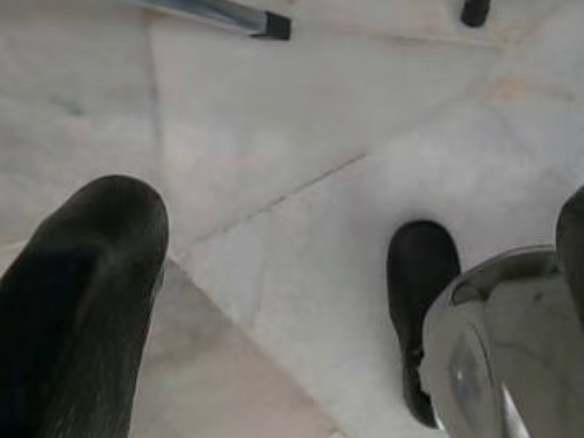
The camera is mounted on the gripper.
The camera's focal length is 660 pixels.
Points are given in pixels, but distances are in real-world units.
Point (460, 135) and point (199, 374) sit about 341 mm from each other.
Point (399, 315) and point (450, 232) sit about 104 mm from each other.
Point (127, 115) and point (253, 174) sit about 135 mm from each other.
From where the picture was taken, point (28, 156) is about 644 mm away.
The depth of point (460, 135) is 620 mm.
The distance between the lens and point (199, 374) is 651 mm.
